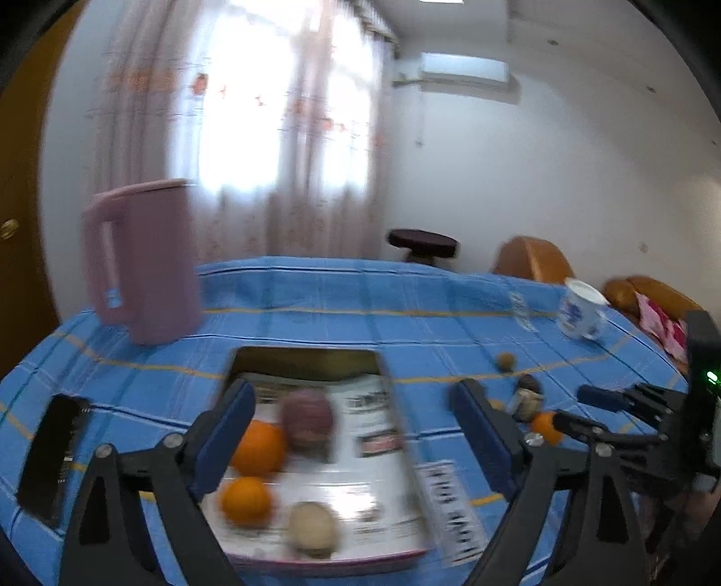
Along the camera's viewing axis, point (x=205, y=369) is 27.6 cm out.
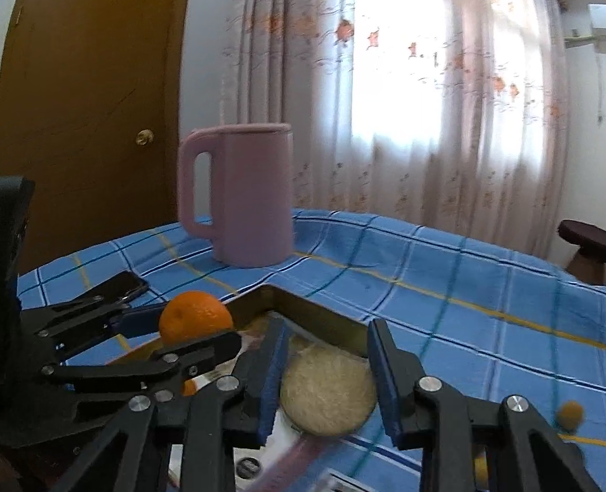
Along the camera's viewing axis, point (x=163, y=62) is 84.9 cm out.
